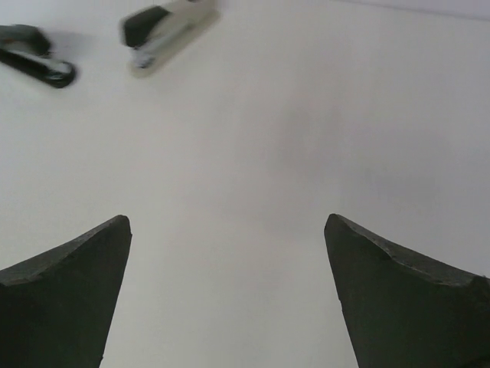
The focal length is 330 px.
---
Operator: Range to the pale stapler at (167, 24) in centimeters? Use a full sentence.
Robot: From where the picture was taken, the pale stapler at (167, 24) is about 40.2 centimeters away.
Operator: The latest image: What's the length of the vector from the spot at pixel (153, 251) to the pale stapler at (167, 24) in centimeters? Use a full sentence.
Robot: A straight line from the spot at pixel (153, 251) to the pale stapler at (167, 24) would be 27.6 centimeters long.
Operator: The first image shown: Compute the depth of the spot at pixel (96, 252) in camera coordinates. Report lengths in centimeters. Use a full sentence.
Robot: The range from the camera to the spot at pixel (96, 252) is 10.7 centimeters.
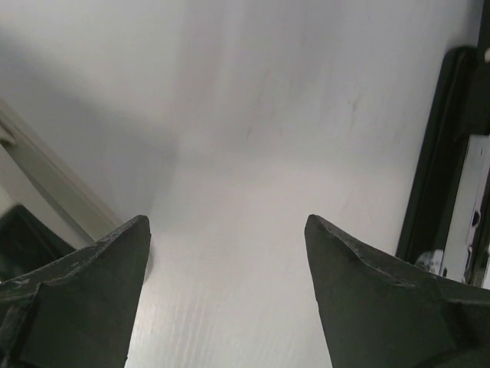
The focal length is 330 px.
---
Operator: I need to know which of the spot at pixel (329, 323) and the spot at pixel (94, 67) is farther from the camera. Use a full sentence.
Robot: Of the pair the spot at pixel (329, 323) and the spot at pixel (94, 67), the one farther out is the spot at pixel (94, 67).
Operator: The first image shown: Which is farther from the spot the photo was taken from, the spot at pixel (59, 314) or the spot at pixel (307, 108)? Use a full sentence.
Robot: Of the spot at pixel (59, 314) and the spot at pixel (307, 108), the one sitting further away is the spot at pixel (307, 108).
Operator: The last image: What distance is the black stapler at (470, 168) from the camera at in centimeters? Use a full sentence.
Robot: The black stapler at (470, 168) lies at roughly 19.1 centimeters from the camera.
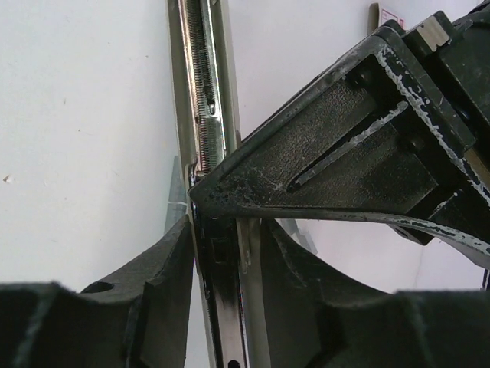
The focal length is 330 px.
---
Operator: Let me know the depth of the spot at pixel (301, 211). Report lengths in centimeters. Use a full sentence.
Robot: The camera depth at the spot at pixel (301, 211) is 12.1 centimeters.
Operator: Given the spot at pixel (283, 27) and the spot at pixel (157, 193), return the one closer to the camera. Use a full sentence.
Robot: For the spot at pixel (283, 27) versus the spot at pixel (157, 193), closer to the camera is the spot at pixel (157, 193).
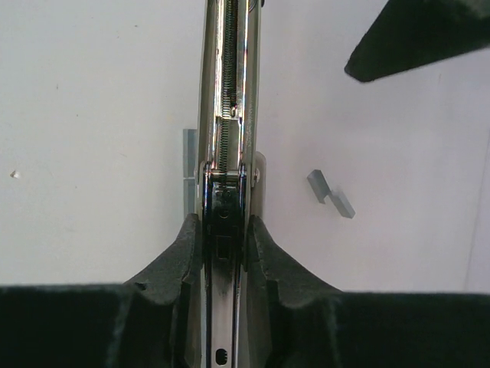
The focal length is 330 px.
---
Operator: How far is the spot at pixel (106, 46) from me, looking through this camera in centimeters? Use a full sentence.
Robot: Seen from the camera, the spot at pixel (106, 46) lies at a depth of 20.0 centimeters.
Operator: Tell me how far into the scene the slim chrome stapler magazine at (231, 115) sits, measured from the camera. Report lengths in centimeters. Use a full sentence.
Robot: The z-distance from the camera to the slim chrome stapler magazine at (231, 115) is 12.7 centimeters.
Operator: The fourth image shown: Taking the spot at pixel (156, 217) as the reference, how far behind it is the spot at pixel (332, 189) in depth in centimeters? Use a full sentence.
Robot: Relative to the spot at pixel (156, 217), the spot at pixel (332, 189) is further back by 10.5 centimeters.
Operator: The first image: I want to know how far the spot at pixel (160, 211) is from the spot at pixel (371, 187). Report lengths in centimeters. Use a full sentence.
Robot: The segment joining the spot at pixel (160, 211) and the spot at pixel (371, 187) has a length of 22.5 centimeters.
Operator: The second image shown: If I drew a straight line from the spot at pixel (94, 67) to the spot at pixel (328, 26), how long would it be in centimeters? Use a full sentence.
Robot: The real-world distance between the spot at pixel (94, 67) and the spot at pixel (328, 26) is approximately 12.9 centimeters.
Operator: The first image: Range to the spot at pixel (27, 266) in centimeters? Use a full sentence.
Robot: The spot at pixel (27, 266) is at a depth of 8.5 centimeters.
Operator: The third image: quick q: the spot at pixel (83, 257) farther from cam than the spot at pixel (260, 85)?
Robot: No
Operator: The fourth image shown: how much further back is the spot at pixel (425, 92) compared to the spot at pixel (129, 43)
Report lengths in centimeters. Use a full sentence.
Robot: The spot at pixel (425, 92) sits deeper in the scene than the spot at pixel (129, 43), by 20.4 centimeters.
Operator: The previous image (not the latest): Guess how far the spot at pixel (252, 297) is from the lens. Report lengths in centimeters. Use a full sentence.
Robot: The camera is separated from the spot at pixel (252, 297) by 13.7 centimeters.
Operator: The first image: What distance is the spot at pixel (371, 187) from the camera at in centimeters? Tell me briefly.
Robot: The spot at pixel (371, 187) sits 35.0 centimeters from the camera.
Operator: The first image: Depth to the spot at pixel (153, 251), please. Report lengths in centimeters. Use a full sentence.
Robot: The range from the camera to the spot at pixel (153, 251) is 32.8 centimeters.
